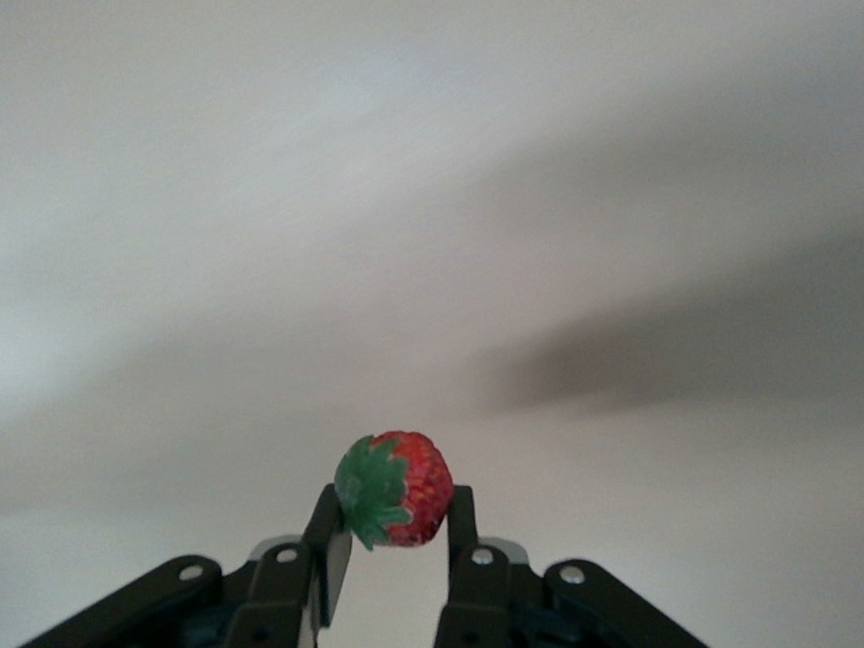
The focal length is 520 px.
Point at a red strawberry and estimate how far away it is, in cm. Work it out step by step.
Location: (394, 482)
Edge pixels: (378, 436), (413, 546)
Apparent span = √((413 − 378)² + (546 − 436)²) = 115 px
True span ≈ 3.1 cm
Depth = focal length × true span ÷ apparent span = 520 × 3.1 ÷ 115 = 14.0 cm
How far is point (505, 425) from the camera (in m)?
0.25
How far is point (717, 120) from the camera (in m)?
0.19
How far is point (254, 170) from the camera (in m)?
0.23
